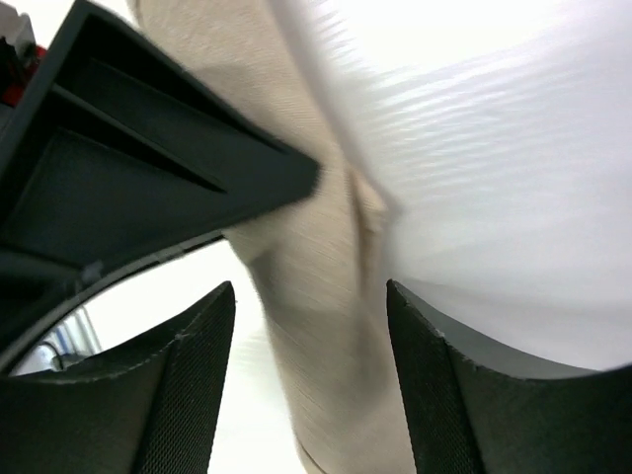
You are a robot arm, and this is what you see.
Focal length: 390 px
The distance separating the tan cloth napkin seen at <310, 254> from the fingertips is 1.6cm.
